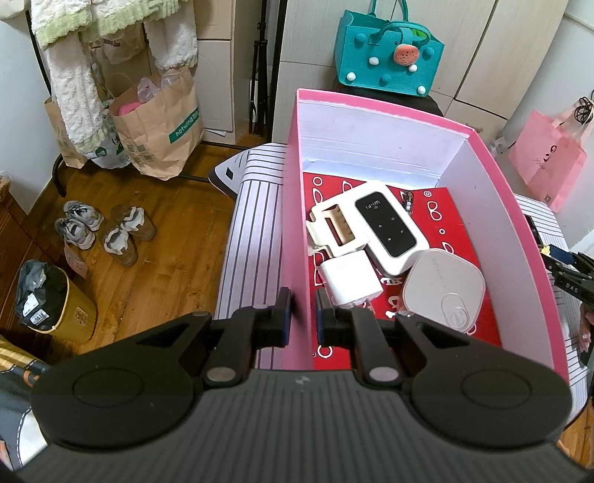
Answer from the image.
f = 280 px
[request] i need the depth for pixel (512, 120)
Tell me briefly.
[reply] Pixel (512, 120) lies at roughly 0.921 meters from the camera.
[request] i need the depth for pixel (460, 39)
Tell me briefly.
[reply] Pixel (460, 39) lies at roughly 0.683 meters from the camera.
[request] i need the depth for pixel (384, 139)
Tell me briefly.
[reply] Pixel (384, 139) lies at roughly 0.276 meters from the camera.
